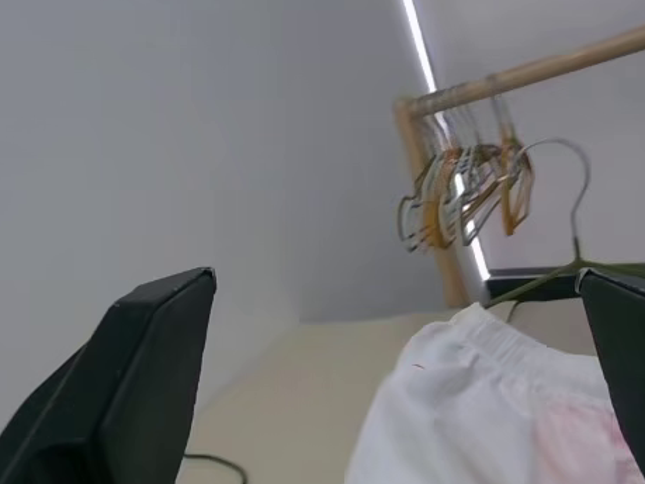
**How much extra depth does pixel [468, 151] have over pixel [137, 370], in centimeters? Digits only.**
73.9

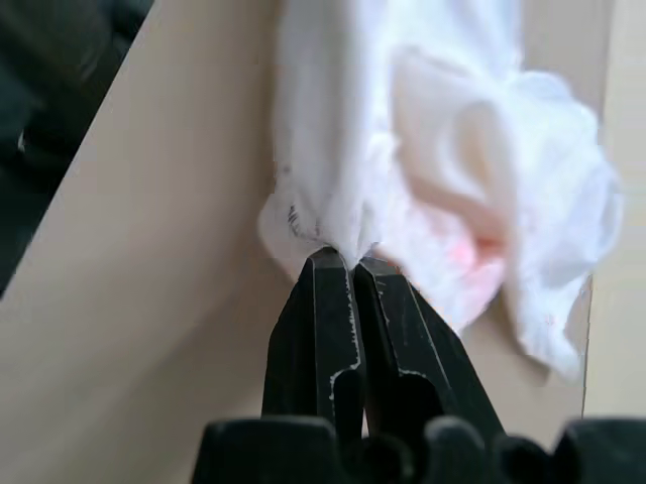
**How much extra depth does pixel [431, 259] have over pixel [378, 428], in centimeters? Digits only.**
6.7

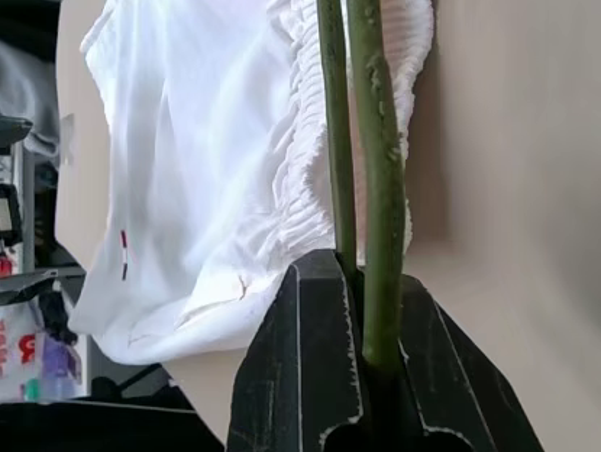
**How much extra depth does pixel [187, 164] have over pixel [412, 105], in centimeters? Digits only.**
13.9

